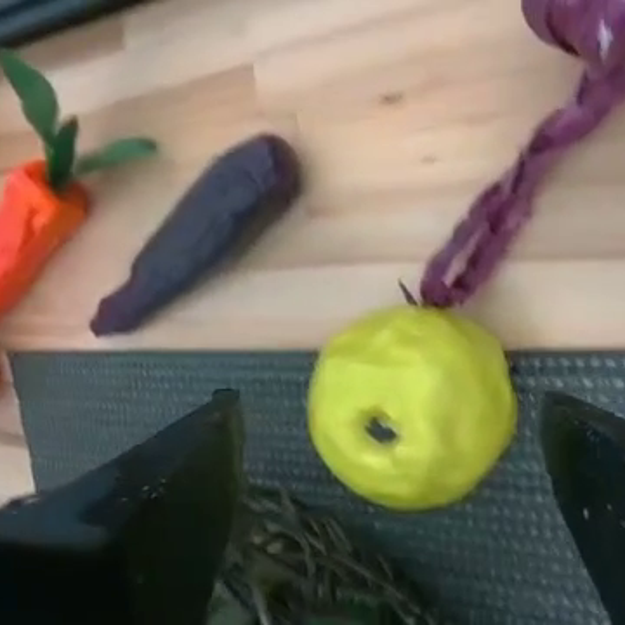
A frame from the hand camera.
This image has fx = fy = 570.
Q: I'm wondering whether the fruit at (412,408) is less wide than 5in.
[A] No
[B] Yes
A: [B] Yes
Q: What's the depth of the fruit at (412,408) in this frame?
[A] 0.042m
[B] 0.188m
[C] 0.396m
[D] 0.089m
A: [B] 0.188m
